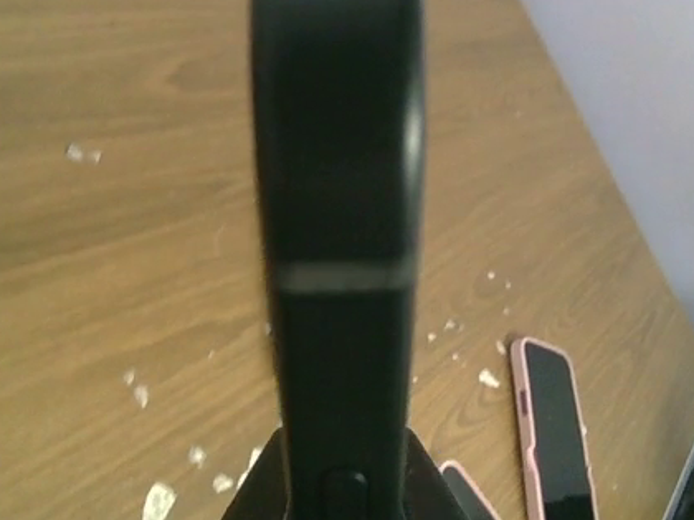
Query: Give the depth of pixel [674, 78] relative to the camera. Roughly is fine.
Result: 30 in
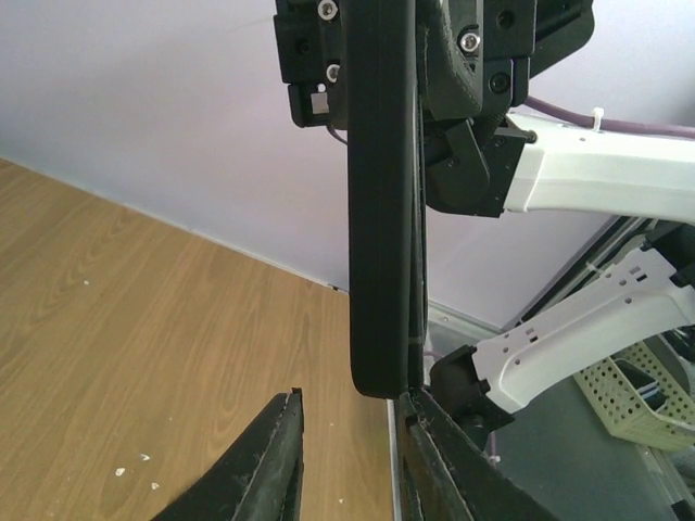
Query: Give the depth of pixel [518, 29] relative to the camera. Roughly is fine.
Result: 7 in
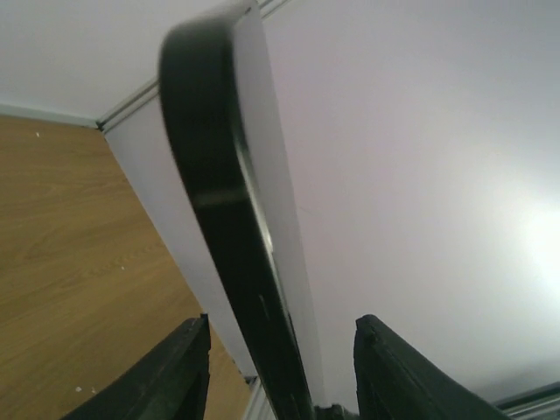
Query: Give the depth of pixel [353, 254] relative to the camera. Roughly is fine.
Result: 30 in
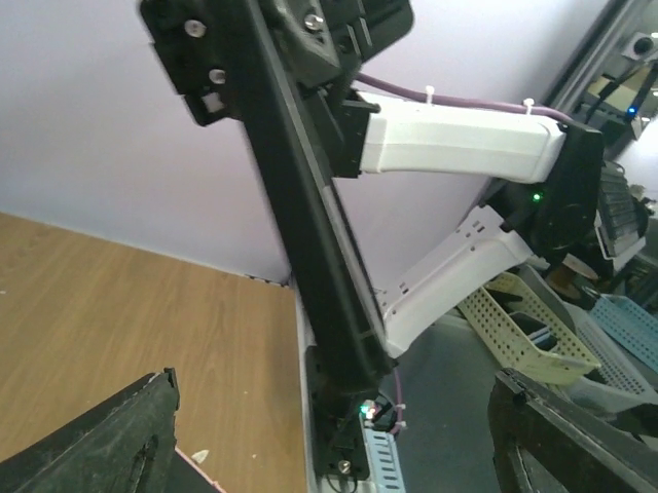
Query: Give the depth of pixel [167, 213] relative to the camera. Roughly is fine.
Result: 27 in
